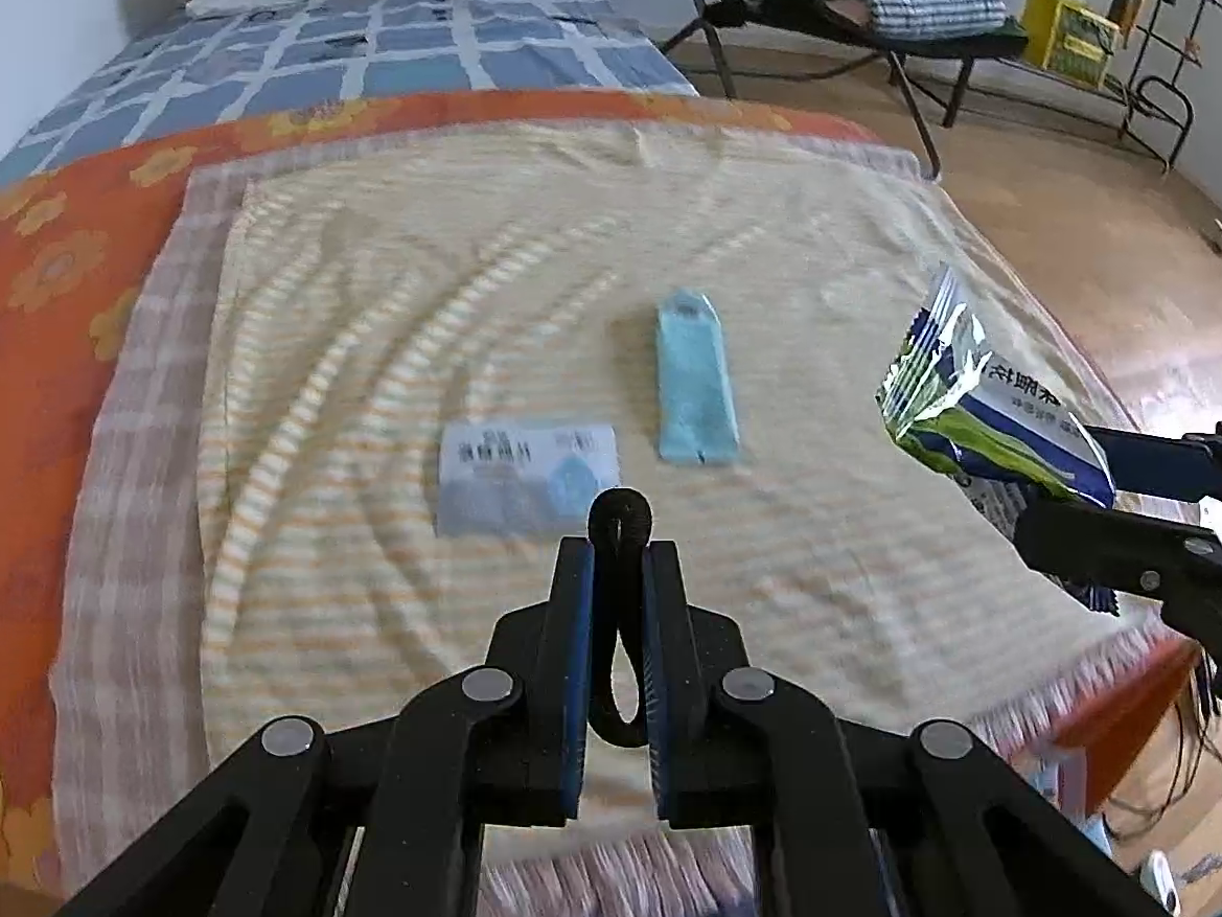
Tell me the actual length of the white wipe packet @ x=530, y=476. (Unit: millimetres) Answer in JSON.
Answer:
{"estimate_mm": 77}
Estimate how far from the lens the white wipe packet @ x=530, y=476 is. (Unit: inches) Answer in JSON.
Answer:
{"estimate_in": 10.5}
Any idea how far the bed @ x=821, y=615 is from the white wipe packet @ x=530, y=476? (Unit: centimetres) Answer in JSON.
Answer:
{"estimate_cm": 13.4}
